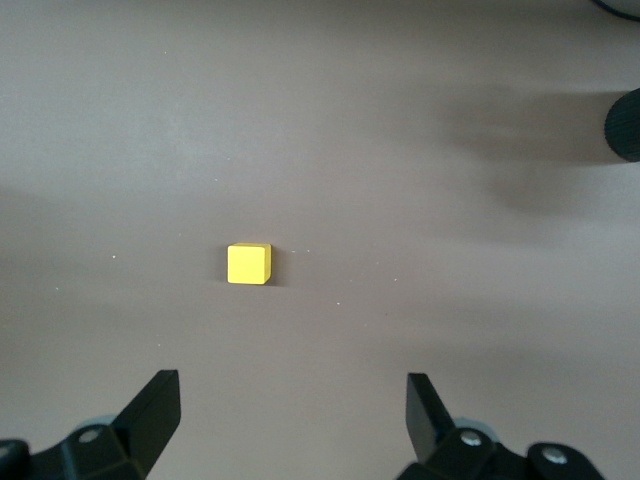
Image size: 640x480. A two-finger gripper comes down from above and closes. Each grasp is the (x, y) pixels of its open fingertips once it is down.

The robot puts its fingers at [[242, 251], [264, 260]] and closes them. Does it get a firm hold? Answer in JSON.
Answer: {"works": false, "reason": "too_narrow"}

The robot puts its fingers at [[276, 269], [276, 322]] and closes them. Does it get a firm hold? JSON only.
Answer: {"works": false, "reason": "slips"}

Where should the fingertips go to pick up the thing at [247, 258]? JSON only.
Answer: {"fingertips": [[252, 233], [259, 289]]}

